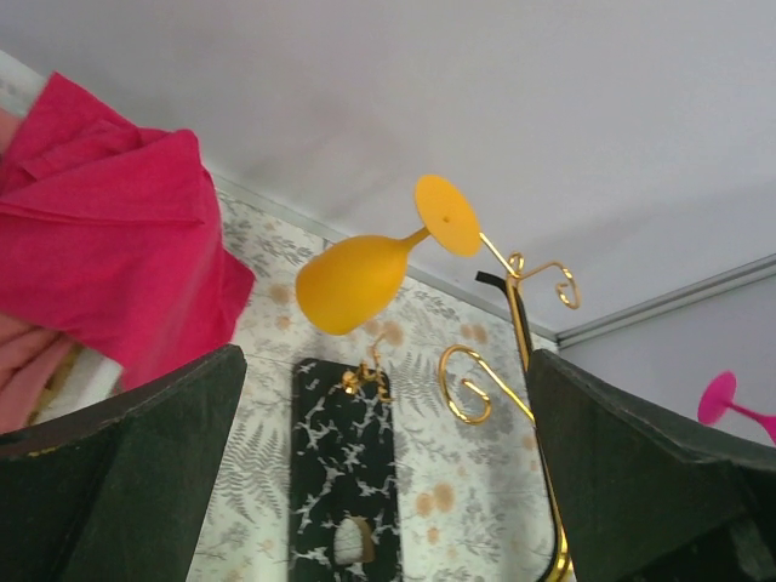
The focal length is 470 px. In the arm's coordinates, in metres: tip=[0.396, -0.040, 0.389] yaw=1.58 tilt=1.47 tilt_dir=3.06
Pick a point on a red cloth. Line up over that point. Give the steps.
Red cloth: pixel (114, 260)
Where the gripper would land: (76, 497)
Gap right in the image ≈ -0.047 m, after correcting for the viewing angle (in raw pixels, the point is right of the landing spot)
Gap up in the image ≈ 0.159 m
Image right, in the arm's axes = (cos(yaw), sin(yaw)) = (cos(1.58), sin(1.58)) = (-0.009, 1.000)
Image up, in the arm's axes = (-sin(yaw), cos(yaw)) = (-1.000, -0.009)
Move = gap right × image right + gap up × image up = -0.047 × (-0.009, 1.000) + 0.159 × (-1.000, -0.009) = (-0.159, -0.048) m
Target = tip + move = (0.396, -0.040) + (-0.159, -0.048) = (0.237, -0.088) m
Distance to move = √((-0.159)² + (-0.048)²) = 0.166 m
Lined up already (within 0.02 m)? 0.166 ≥ 0.02, so no
